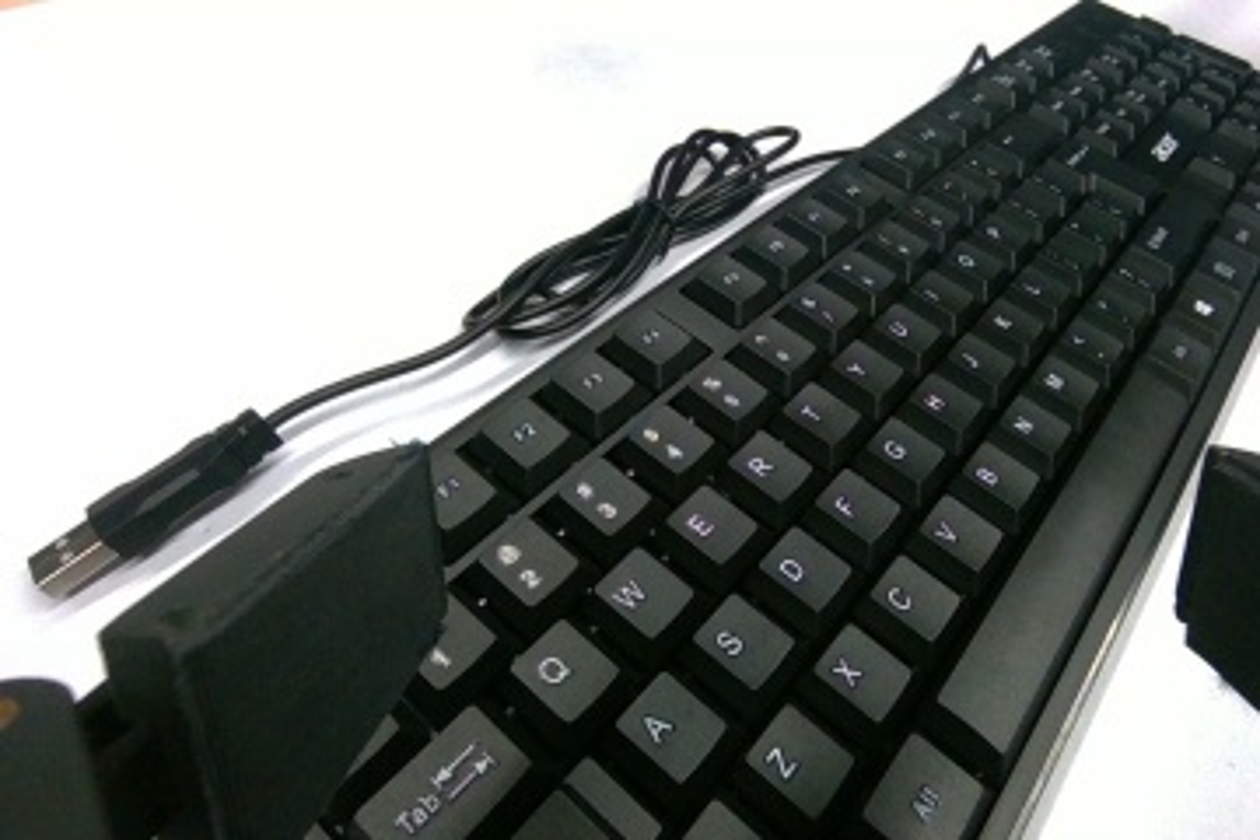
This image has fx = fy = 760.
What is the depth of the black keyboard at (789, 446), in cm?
16.2
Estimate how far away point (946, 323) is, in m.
0.194
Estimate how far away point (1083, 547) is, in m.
0.158
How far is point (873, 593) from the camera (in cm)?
14.2
